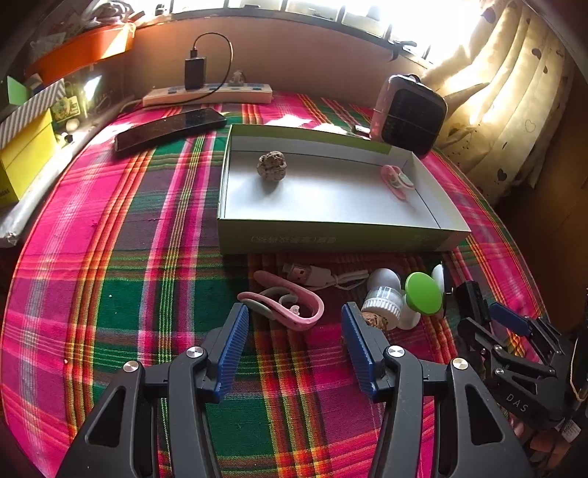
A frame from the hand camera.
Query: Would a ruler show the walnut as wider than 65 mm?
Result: no
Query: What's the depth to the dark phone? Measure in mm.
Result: 237 mm
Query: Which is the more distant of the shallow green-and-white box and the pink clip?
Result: the pink clip
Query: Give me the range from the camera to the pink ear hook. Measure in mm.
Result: 128 mm
